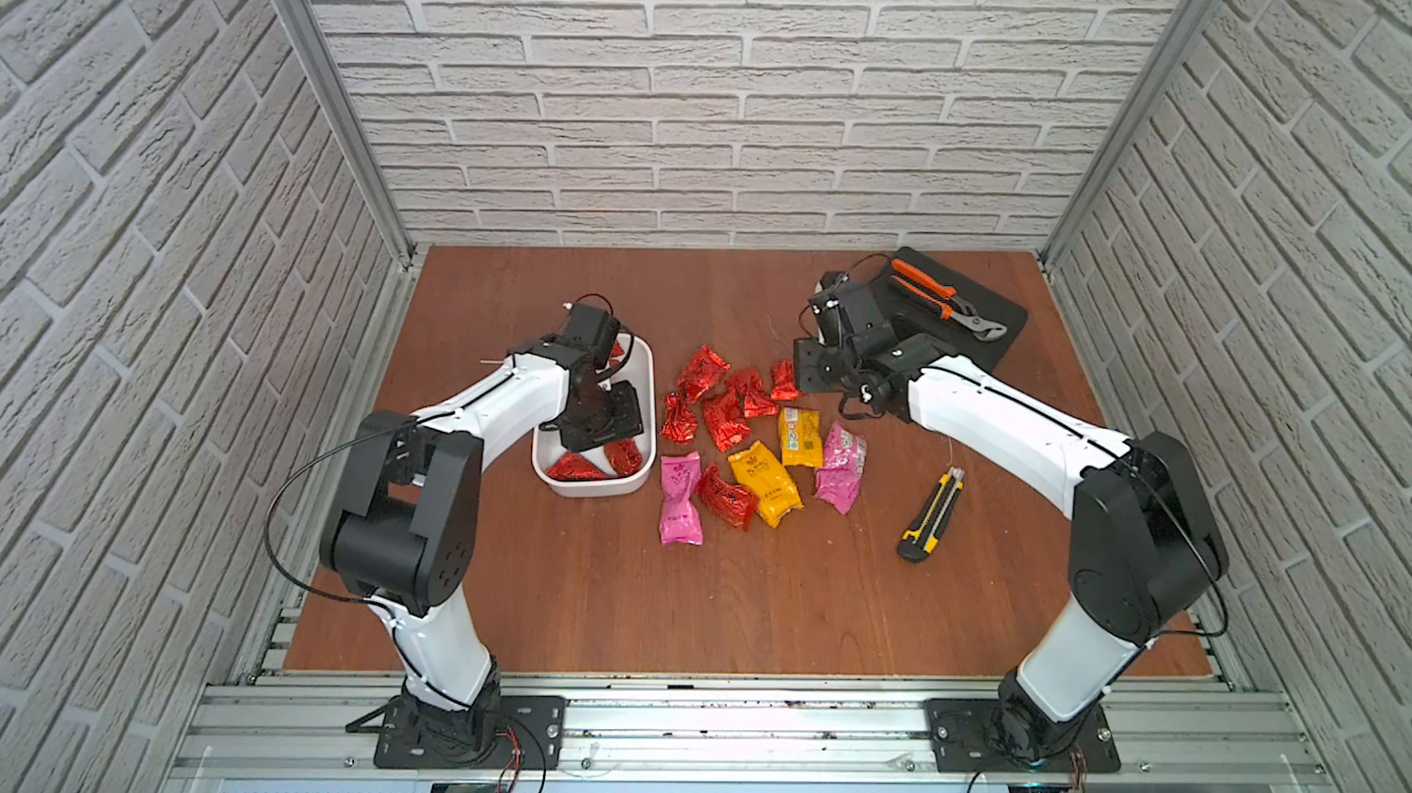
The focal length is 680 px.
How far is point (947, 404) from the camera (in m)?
0.597
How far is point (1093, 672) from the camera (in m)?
0.570
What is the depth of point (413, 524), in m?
0.494
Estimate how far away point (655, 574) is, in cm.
87.4
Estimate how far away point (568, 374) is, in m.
0.680
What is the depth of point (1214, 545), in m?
0.489
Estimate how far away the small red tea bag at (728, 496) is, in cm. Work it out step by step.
Opposite edges: (703, 471), (753, 521)
Real span ≈ 9.2 cm
Span in pixels = √((753 - 703)² + (521 - 471)²) = 71 px
Depth = focal length · real span / span in pixels = 680 · 9.2 / 71 = 88.1 cm
